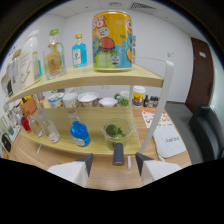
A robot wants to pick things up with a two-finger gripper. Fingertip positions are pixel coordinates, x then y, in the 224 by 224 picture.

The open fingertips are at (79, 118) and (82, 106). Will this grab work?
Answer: No

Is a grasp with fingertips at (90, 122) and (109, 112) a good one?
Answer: No

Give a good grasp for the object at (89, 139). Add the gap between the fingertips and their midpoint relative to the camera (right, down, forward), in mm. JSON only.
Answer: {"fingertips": [[65, 129], [87, 119]], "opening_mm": 49, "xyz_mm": [-73, 24, 169]}

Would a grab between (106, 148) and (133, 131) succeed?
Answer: Yes

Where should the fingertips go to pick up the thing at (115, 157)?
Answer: [[97, 138], [132, 147]]

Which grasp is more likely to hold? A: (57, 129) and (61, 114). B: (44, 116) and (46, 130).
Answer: B

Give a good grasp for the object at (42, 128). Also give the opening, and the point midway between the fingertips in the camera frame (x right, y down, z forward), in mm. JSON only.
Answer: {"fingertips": [[37, 126], [54, 119]], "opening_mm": 58, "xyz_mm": [-167, 26, 170]}

